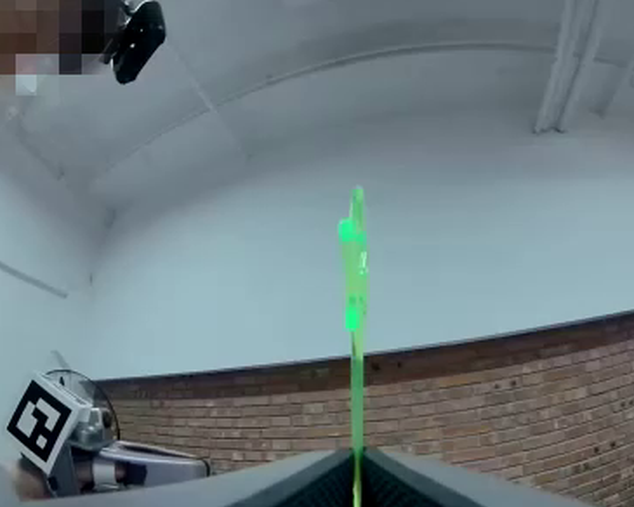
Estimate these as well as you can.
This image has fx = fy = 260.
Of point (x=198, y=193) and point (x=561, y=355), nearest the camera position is point (x=561, y=355).
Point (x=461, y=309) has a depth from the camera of 3.4 feet.
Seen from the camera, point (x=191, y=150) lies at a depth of 7.2 feet.
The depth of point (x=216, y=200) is 6.6 feet.
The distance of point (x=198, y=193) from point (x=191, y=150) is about 1.3 feet.
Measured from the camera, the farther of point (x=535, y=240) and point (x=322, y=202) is point (x=322, y=202).
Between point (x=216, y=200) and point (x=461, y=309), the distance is 6.0 feet.
